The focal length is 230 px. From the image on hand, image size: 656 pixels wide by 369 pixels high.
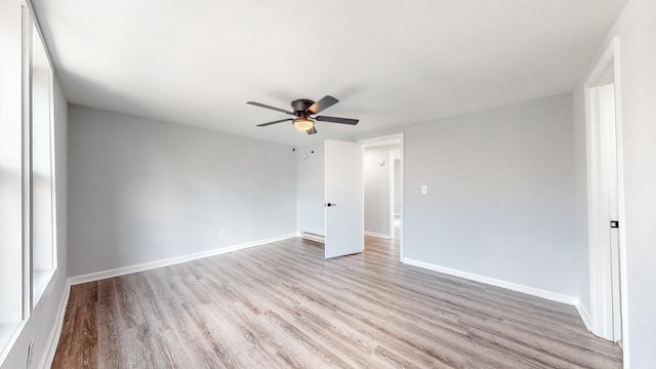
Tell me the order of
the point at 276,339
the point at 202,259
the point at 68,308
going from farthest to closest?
the point at 202,259
the point at 68,308
the point at 276,339

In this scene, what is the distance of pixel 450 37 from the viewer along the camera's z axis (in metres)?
1.57

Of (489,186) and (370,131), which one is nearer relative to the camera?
(489,186)

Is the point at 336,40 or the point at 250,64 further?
the point at 250,64

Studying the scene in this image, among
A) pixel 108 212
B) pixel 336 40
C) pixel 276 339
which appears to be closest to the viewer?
pixel 336 40

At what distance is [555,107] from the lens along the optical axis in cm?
254

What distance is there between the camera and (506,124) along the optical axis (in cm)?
285

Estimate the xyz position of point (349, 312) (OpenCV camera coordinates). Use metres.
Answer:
(0.21, 1.30, 2.33)

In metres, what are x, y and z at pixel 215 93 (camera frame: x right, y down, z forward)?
(-1.25, -1.01, 2.55)

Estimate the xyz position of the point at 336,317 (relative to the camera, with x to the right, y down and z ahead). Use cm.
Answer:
(9, 130, 224)

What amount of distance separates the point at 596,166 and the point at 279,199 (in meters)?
4.85

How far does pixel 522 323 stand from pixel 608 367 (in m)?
0.55

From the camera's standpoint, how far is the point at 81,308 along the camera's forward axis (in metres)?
2.38

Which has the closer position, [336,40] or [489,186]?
[336,40]

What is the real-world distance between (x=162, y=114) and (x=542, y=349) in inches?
193

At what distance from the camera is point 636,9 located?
119 centimetres

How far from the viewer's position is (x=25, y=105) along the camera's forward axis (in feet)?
4.09

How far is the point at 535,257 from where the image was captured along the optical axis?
2.67 m

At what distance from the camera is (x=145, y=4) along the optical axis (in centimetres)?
131

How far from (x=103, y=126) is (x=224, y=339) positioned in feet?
10.7

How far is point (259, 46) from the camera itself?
1.70 meters

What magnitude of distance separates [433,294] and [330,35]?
2.85 m

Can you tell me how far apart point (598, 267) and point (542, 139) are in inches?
55.0
